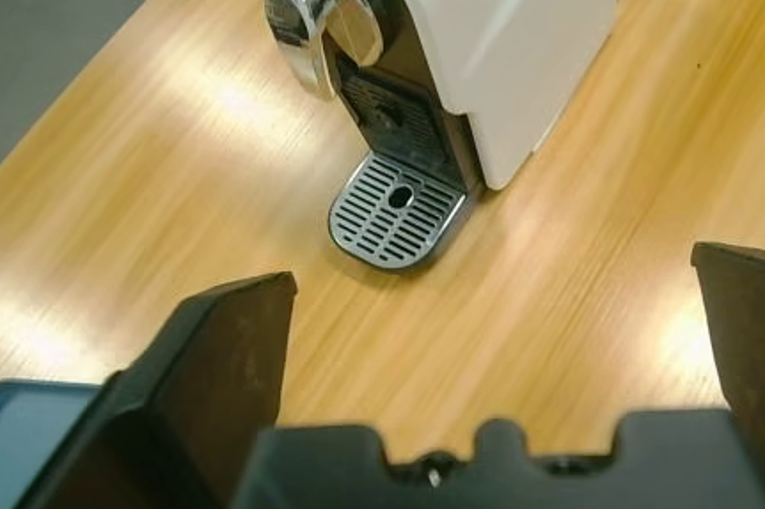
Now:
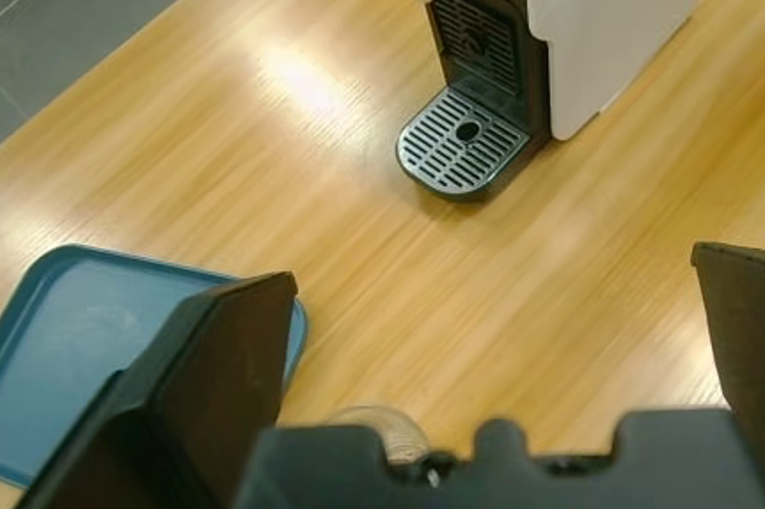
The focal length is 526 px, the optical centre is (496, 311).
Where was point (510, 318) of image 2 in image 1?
[476, 388]
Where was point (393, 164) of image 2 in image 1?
[329, 240]
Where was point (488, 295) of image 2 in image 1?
[450, 366]
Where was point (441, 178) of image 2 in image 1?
[380, 252]
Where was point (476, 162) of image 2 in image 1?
[414, 229]
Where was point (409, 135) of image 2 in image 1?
[340, 210]
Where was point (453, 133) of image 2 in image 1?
[385, 201]
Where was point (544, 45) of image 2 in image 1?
[462, 117]
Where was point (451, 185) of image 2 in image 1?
[392, 258]
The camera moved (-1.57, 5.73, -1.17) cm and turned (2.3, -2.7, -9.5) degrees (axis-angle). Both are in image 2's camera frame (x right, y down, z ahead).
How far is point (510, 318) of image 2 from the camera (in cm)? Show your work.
Match in image 1: (476, 388)
Lens distortion: small
With the camera's turn undone = (476, 388) rotated by (-2.3, 2.7, 9.5) degrees = (486, 407)
Parallax in y = 407 - 318 = 89 px
Pixels from centre = 407 - 311 = 96 px
Depth = (focal length · move down - pixels from centre · move ahead) / parallax = (526 · 5.73 - 96 · (-1.17)) / 89 = (3013.98 - (-112.32)) / 89 = 3126.3 / 89 = 35.1 cm
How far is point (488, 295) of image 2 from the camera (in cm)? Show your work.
Match in image 1: (450, 366)
Lens distortion: small
With the camera's turn undone = (450, 366) rotated by (-2.3, 2.7, 9.5) degrees = (464, 381)
Parallax in y = 381 - 295 = 86 px
Pixels from centre = 381 - 311 = 70 px
Depth = (focal length · move down - pixels from centre · move ahead) / parallax = (526 · 5.73 - 70 · (-1.17)) / 86 = (3013.98 - (-81.9)) / 86 = 3095.88 / 86 = 36.0 cm
